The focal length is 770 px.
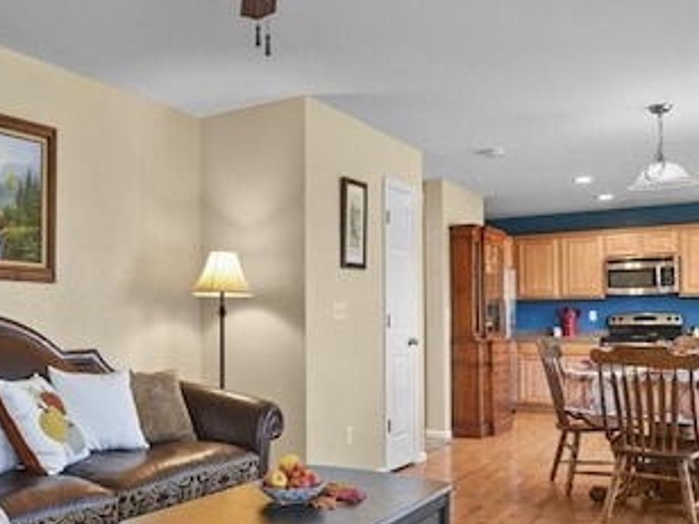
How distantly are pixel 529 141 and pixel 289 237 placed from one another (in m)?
2.31

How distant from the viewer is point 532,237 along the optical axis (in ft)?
32.2

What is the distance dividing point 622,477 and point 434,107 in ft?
8.04

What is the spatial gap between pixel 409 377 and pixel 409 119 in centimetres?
199

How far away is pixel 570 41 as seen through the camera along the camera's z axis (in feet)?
13.3

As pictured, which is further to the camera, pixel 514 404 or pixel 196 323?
pixel 514 404

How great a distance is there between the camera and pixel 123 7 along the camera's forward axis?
3.32 meters

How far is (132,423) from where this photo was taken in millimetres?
3434

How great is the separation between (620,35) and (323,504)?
2769mm

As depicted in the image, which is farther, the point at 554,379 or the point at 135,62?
the point at 554,379

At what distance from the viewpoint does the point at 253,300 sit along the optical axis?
4.74 metres

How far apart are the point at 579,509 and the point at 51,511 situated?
321 cm

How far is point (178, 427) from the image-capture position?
3664 millimetres

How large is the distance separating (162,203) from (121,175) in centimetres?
37

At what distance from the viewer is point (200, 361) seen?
16.0ft

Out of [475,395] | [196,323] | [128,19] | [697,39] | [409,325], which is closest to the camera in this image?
[128,19]

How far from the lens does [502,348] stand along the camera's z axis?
7685 millimetres

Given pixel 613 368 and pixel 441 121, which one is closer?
pixel 613 368

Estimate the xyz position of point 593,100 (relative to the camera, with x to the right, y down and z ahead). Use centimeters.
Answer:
(145, -96, 510)

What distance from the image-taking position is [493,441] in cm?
718

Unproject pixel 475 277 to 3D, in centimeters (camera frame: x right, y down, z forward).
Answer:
(115, 17, 754)

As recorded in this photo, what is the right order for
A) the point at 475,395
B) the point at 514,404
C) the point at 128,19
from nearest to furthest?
the point at 128,19
the point at 475,395
the point at 514,404

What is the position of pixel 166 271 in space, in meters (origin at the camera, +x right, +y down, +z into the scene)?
(-1.14, 0.06, 4.66)
